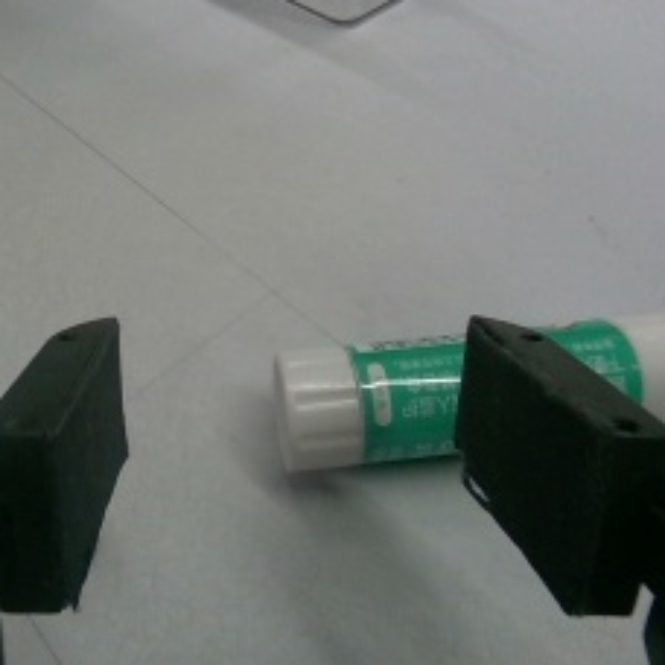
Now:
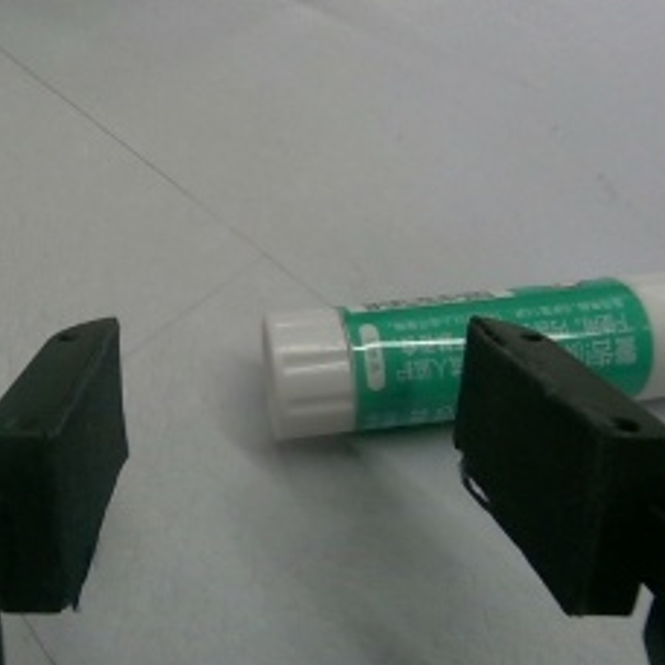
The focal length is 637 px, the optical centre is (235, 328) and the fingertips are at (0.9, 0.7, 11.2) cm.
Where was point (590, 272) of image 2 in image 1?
[583, 313]
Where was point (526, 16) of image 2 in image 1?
[519, 63]
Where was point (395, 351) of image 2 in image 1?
[400, 389]
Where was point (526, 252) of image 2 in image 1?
[523, 293]
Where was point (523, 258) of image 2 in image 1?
[520, 298]
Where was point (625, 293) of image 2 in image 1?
[615, 334]
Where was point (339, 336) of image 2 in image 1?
[348, 375]
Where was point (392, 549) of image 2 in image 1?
[399, 579]
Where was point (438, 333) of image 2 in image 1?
[441, 372]
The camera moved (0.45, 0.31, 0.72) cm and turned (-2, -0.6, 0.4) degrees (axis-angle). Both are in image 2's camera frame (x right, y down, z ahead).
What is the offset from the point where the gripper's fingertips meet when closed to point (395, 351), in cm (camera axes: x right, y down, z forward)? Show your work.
Same point in image 1: (400, 389)
Lens distortion: small
Corrected for the turn = (400, 389) rotated by (2, 0.6, -0.4) degrees = (407, 366)
Shift in y = 366 - 351 = 15 px
Pixels from centre = 366 - 328 = 38 px
Depth = (focal length × move down - pixels from centre × move ahead) / shift = (637 × 0.31 - 38 × 0.72) / 15 = (197.47 - 27.36) / 15 = 170.11 / 15 = 11.3 cm
Right of the camera = (x - centre x) × depth / focal length = (395 - 235) × 11.3 / 637 = 2.8 cm
Down from the camera = (y - centre y) × depth / focal length = (351 - 328) × 11.3 / 637 = 0.4 cm
Offset = (right, down, depth) - fingertips = (2.8, 0.4, 11.3) - (0.9, 0.7, 11.2) = (1.9, -0.3, 0.1) cm
Would the fingertips close on that exact spot? yes
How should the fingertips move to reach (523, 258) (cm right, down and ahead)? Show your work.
Same point in image 1: (520, 298)
Lens distortion: small
Corrected for the turn = (520, 298) rotated by (2, 0.6, -0.4) degrees = (528, 273)
Shift in y = 273 - 258 = 15 px
Pixels from centre = 273 - 328 = -55 px
Depth = (focal length × move down - pixels from centre × move ahead) / shift = (637 × 0.31 - (-55) × 0.72) / 15 = (197.47 - (-39.6)) / 15 = 237.07 / 15 = 15.8 cm
Right of the camera = (x - centre x) × depth / focal length = (523 - 235) × 15.8 / 637 = 7.1 cm
Down from the camera = (y - centre y) × depth / focal length = (258 - 328) × 15.8 / 637 = -1.7 cm
Offset = (right, down, depth) - fingertips = (7.1, -1.7, 15.8) - (0.9, 0.7, 11.2) = (6.2, -2.4, 4.6) cm
Would the fingertips close on that exact spot? no
